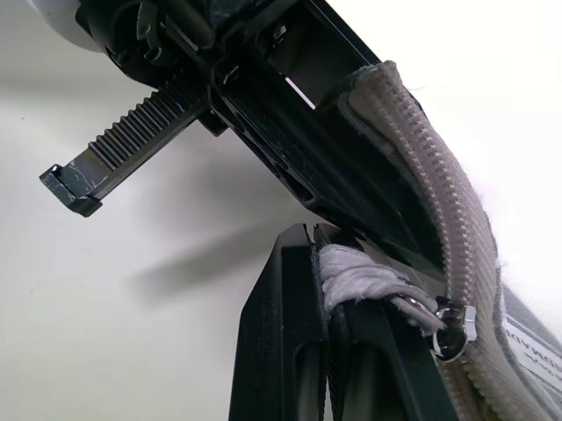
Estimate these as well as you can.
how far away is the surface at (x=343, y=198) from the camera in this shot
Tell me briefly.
Measured from the camera, the surface at (x=343, y=198) is 81 millimetres away.

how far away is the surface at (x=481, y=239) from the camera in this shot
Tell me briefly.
Measured from the camera, the surface at (x=481, y=239) is 68 millimetres away.

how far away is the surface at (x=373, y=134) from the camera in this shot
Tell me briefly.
Measured from the camera, the surface at (x=373, y=134) is 77 millimetres away.

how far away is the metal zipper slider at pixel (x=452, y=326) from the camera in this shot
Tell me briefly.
Measured from the camera, the metal zipper slider at pixel (x=452, y=326) is 66 millimetres away.

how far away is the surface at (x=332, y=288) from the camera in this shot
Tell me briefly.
Measured from the camera, the surface at (x=332, y=288) is 65 millimetres away.

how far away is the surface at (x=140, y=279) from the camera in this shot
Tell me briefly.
Measured from the camera, the surface at (x=140, y=279) is 130 millimetres away.

